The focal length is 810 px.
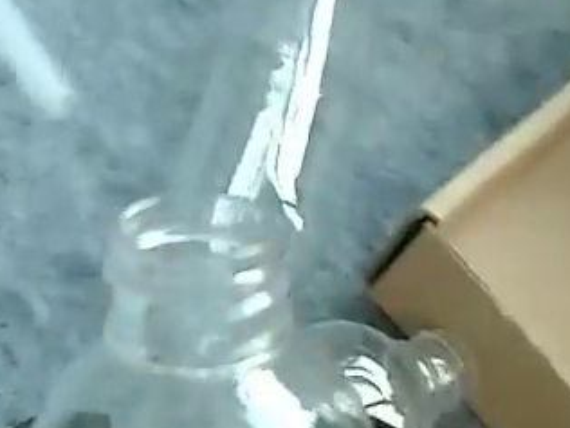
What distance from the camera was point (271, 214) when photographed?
0.731ft

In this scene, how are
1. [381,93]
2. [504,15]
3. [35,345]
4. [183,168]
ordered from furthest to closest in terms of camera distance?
[504,15]
[381,93]
[183,168]
[35,345]

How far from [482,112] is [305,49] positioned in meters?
0.058

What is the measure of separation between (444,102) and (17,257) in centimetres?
13.8

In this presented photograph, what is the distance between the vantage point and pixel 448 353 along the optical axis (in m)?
0.196

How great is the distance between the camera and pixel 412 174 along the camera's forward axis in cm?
24.2

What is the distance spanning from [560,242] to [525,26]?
0.271ft

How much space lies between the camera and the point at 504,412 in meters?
0.195

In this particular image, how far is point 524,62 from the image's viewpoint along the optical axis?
0.275 m

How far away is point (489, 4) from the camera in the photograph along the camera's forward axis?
0.284 metres

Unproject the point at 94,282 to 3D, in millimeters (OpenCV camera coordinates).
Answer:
(-48, 17, 201)

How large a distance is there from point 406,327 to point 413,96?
3.20 inches

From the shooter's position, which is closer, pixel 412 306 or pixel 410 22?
pixel 412 306

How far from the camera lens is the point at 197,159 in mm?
226

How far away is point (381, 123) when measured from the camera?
9.75 inches

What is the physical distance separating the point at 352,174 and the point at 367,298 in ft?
0.127

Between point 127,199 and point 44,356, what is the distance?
0.158 ft

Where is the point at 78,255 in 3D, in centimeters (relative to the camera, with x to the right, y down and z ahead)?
(-5.2, 1.0, 20.3)

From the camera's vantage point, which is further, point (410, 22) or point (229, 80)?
point (410, 22)

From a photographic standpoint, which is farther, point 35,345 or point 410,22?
point 410,22

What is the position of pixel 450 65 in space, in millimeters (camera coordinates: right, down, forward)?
(52, -47, 266)

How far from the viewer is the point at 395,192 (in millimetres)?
237

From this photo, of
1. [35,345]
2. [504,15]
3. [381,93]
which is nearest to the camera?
[35,345]
